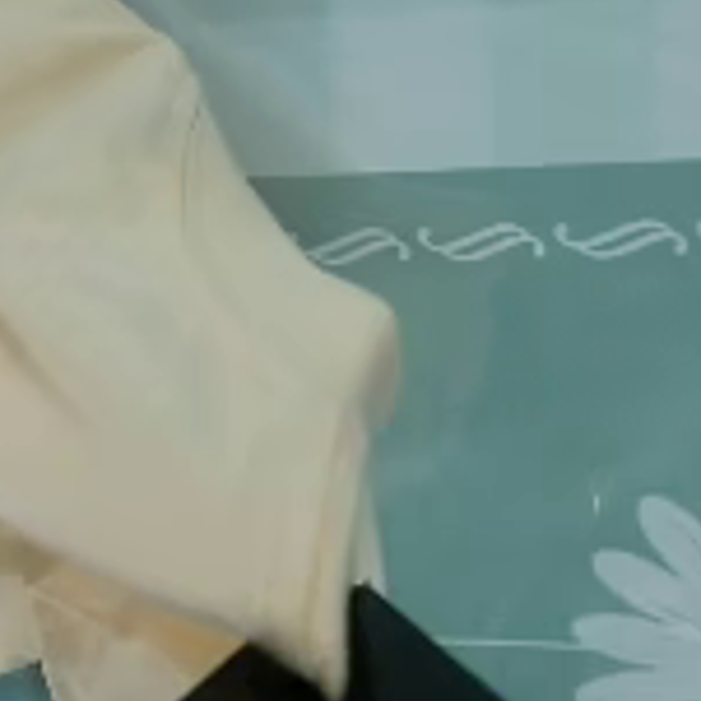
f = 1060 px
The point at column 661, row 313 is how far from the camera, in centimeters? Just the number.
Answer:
28.0
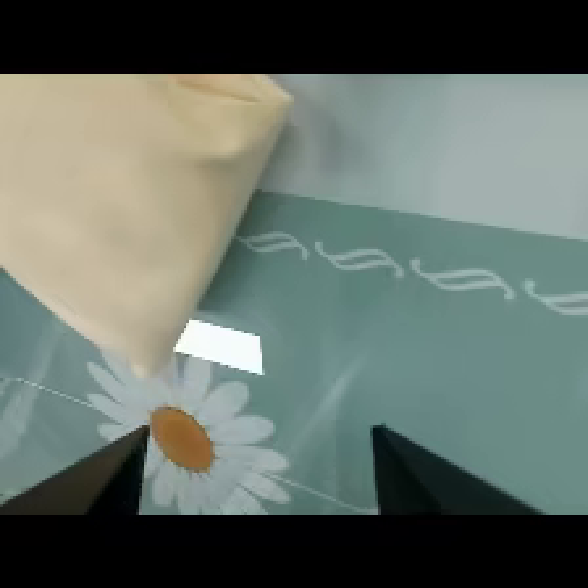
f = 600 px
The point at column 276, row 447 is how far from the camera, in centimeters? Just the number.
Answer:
27.5
